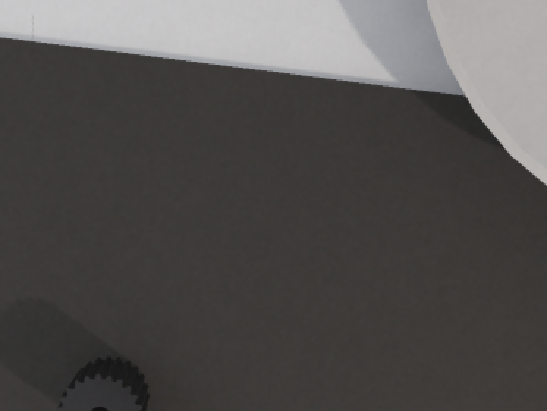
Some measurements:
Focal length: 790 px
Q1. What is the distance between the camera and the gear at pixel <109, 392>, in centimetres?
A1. 20.0 cm

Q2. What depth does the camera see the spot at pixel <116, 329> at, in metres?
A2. 0.222 m

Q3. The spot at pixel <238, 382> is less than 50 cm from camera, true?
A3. Yes

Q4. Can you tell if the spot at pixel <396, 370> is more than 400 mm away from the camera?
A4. No

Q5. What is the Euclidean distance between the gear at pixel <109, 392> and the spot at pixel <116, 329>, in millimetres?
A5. 26 mm

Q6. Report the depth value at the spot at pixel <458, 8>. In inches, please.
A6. 8.1 in

